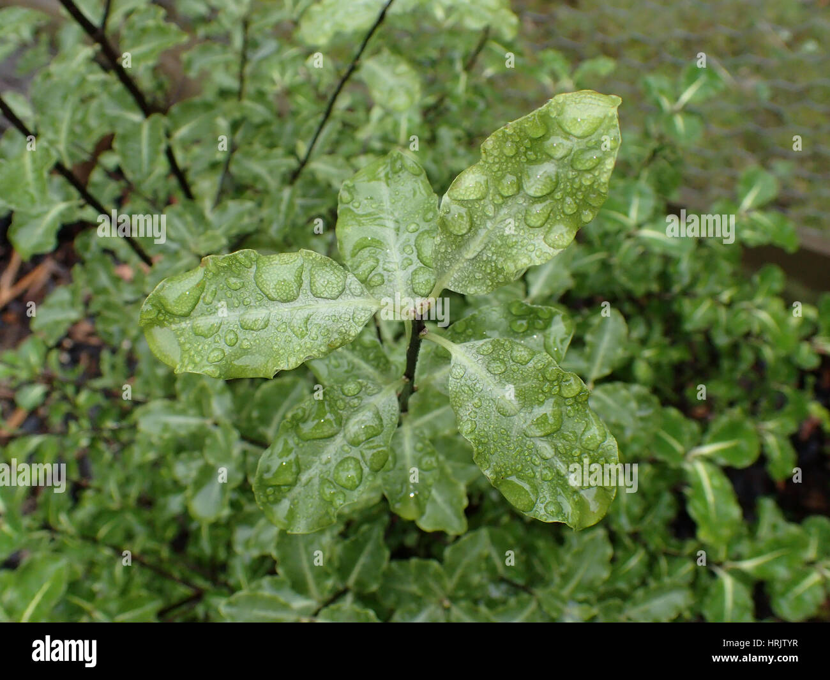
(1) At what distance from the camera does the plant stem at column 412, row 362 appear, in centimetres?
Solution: It's about 16.9 cm away.
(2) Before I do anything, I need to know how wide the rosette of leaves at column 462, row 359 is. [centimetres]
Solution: Around 9.2 cm, I'd say.
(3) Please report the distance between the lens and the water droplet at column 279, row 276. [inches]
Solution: That's 6.0 in.
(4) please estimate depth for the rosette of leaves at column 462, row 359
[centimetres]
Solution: About 15.9 cm from the camera.
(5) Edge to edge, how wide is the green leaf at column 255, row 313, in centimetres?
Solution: About 2.2 cm.
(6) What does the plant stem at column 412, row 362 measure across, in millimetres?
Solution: Probably around 2 mm.
